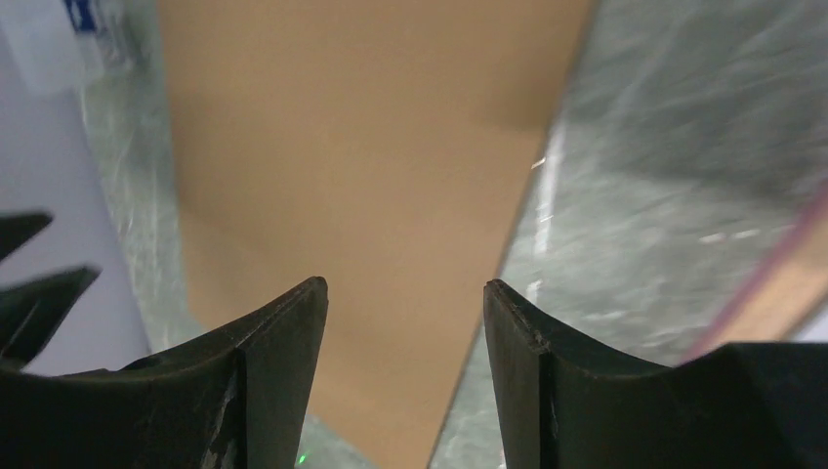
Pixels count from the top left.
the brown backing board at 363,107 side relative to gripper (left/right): left
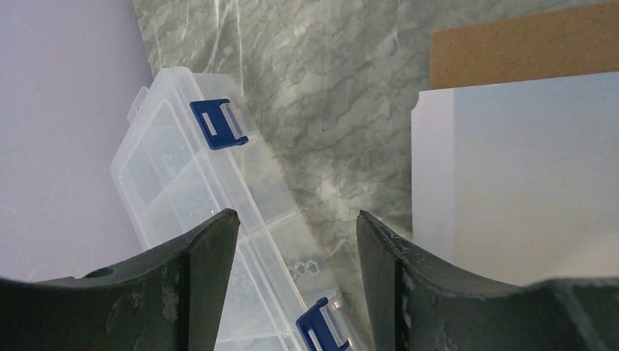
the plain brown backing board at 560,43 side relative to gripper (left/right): right
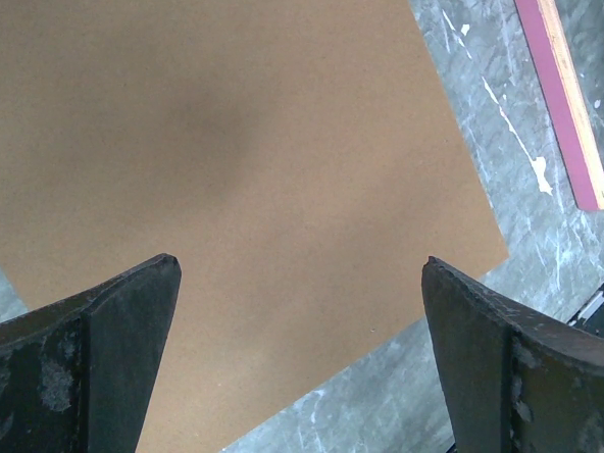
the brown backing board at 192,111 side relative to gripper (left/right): left
